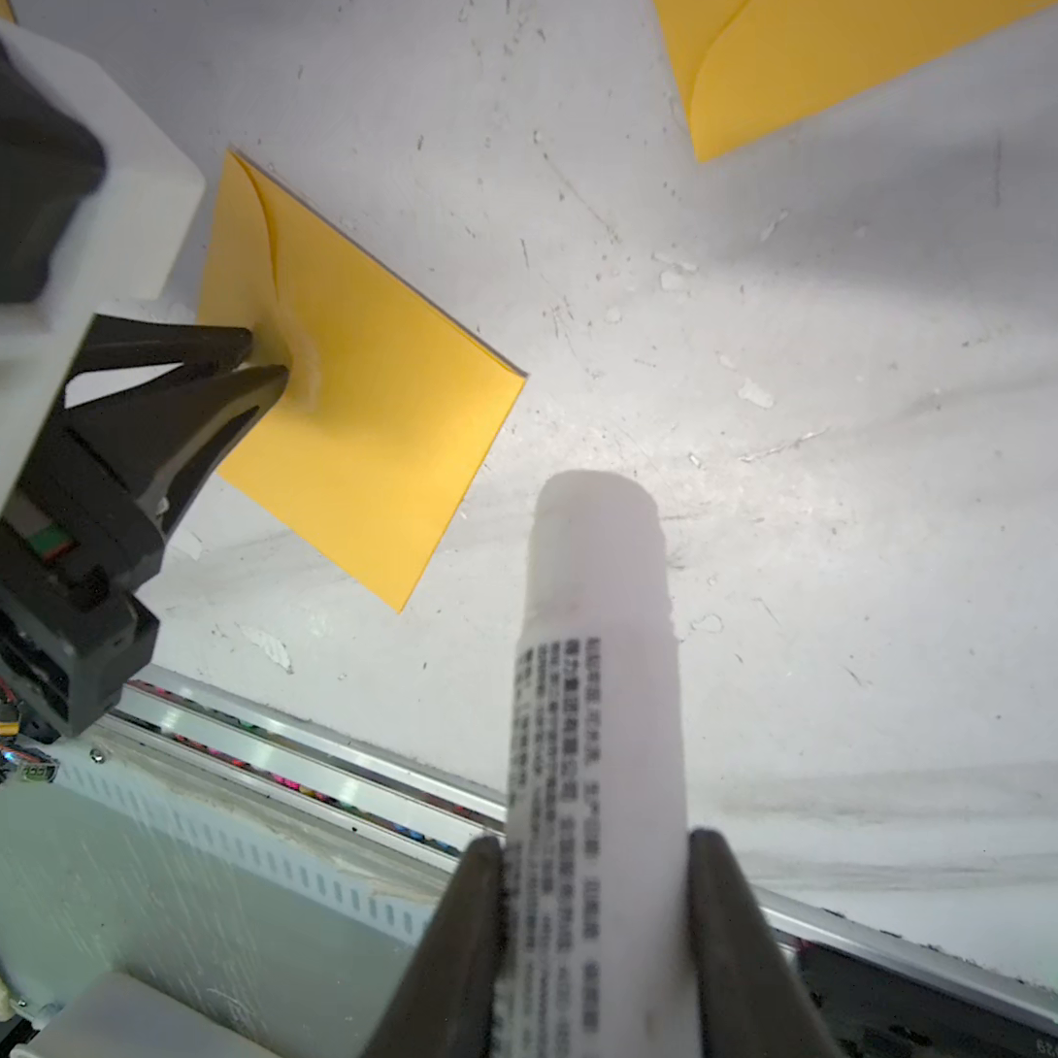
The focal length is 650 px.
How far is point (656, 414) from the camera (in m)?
0.188
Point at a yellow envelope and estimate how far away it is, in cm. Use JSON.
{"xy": [358, 460], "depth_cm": 22.9}
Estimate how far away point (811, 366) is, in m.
0.169
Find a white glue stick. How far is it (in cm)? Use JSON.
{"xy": [597, 978], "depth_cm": 7.0}
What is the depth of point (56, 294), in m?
0.108
